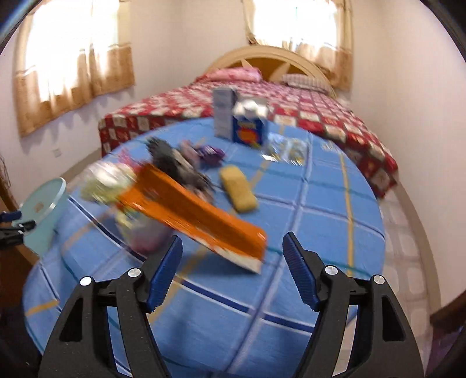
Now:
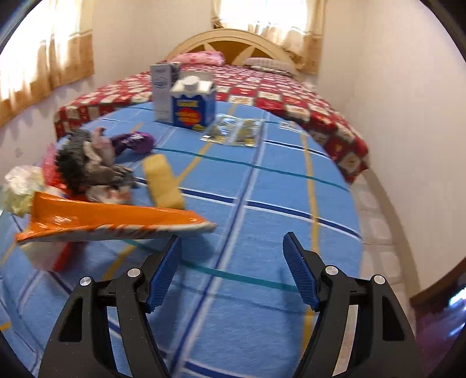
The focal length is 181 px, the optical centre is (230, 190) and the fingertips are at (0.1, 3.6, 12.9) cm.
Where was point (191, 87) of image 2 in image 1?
[252, 112]
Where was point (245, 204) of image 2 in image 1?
[301, 206]
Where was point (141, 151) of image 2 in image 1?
[211, 163]
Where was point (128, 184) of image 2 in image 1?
[210, 188]
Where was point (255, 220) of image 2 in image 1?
[309, 219]
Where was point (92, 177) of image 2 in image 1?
[184, 179]
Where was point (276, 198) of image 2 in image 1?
[323, 203]
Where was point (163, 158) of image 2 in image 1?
[239, 169]
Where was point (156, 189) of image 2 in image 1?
[235, 193]
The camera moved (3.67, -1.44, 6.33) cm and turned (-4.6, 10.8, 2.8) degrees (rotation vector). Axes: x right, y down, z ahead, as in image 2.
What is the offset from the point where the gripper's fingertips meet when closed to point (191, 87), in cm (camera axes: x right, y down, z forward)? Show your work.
In image 1: (252, 112)
Lens distortion: too large to triangulate
Estimated depth ~ 26.9 cm
Right of the camera ~ -6.7 cm
Down from the camera ~ -17.9 cm
From the fingertips = (right, down, depth) - fingertips = (-6.7, -17.9, 26.9) - (0.1, 3.6, 12.9) = (-6.8, -21.5, 14.0) cm
Would the fingertips close on that exact spot? no
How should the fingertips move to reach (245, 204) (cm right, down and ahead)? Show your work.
In image 1: (301, 206)
Lens distortion: too large to triangulate
Estimated depth ~ 18.4 cm
Right of the camera = (x - centre x) * depth / focal length = (245 - 230) * 18.4 / 181 = 1.5 cm
Down from the camera = (y - centre y) * depth / focal length = (204 - 190) * 18.4 / 181 = 1.4 cm
From the fingertips = (right, down, depth) - fingertips = (1.5, 1.4, 18.4) - (0.1, 3.6, 12.9) = (1.4, -2.2, 5.5) cm
Would the fingertips close on that exact spot? no
